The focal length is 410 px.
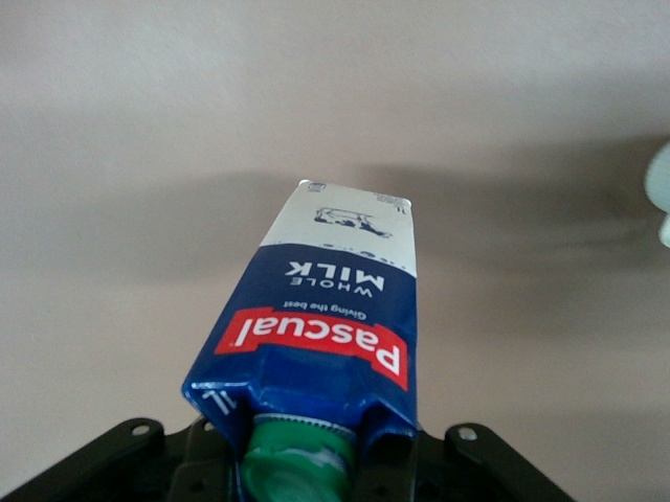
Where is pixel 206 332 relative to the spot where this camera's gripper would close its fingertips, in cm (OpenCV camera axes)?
(-13.8, 2.4, 29.3)

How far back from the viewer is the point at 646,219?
1.291ft

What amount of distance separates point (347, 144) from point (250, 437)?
308 mm

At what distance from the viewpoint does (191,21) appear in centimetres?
33.2

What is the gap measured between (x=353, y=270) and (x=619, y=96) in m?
0.348

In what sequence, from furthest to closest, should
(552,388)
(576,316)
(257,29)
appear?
(552,388) > (576,316) > (257,29)

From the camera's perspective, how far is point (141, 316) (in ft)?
1.478

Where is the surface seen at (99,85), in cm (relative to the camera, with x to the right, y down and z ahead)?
(-21.0, -15.0, 35.3)

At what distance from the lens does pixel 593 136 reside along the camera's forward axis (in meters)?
0.363

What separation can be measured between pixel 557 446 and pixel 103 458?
0.577m

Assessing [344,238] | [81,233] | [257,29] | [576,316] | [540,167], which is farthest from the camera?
[576,316]

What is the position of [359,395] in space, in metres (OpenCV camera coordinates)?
(0.005, 0.033, 0.095)

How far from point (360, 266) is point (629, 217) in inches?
14.77

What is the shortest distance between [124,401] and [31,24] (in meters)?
0.409

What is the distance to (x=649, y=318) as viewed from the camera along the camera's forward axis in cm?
43.9

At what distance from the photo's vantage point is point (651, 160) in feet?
1.217

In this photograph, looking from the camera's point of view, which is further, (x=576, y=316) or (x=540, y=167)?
(x=576, y=316)

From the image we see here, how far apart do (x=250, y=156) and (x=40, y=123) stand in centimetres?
19.4

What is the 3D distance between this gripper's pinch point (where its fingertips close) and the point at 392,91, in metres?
0.283

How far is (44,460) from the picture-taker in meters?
0.550

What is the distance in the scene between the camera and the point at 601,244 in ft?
1.329

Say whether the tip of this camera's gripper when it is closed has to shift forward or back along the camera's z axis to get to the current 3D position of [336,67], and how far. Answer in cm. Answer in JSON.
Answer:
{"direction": "forward", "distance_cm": 18.0}

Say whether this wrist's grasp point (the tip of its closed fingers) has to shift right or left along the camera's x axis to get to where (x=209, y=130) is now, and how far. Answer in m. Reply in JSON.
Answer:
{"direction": "left", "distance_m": 0.106}

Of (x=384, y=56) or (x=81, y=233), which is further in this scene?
(x=81, y=233)

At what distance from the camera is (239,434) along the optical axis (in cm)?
10.1

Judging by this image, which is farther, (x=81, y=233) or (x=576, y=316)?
(x=576, y=316)

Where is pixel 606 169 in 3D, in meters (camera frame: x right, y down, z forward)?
(0.250, -0.080, 0.375)
